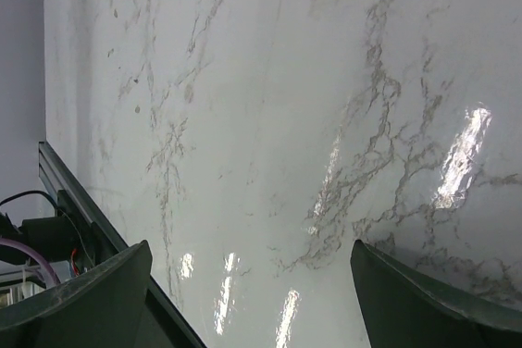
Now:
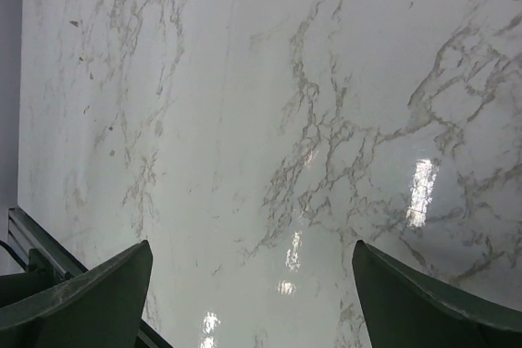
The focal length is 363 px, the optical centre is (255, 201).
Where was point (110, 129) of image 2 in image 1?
[135, 81]
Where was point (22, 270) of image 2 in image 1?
[52, 211]
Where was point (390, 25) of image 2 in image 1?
out of view
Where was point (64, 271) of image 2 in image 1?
[90, 221]
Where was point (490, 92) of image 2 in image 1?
out of view
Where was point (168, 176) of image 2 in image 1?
[198, 152]
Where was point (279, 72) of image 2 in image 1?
[346, 54]
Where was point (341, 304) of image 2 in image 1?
out of view
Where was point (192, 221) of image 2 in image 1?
[222, 211]
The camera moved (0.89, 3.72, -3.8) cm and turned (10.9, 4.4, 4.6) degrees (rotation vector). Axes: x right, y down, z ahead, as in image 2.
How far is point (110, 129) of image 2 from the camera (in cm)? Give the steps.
In image 1: (135, 81)
Lens distortion: small
Without the rotation = (135, 81) rotated by (-10.9, -4.4, -4.6) degrees = (102, 162)
Parallax in y = 162 - 129 = 33 px
Pixels from centre = 162 - 201 = -39 px
Depth = (focal length * move down - pixels from centre * move ahead) / parallax = (363 * 3.72 - (-39) * (-3.8)) / 33 = (1350.36 - 148.2) / 33 = 1202.16 / 33 = 36.4 cm
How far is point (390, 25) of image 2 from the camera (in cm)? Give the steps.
In image 1: out of view, so can't triangulate
Depth by eye: about 15.3 cm
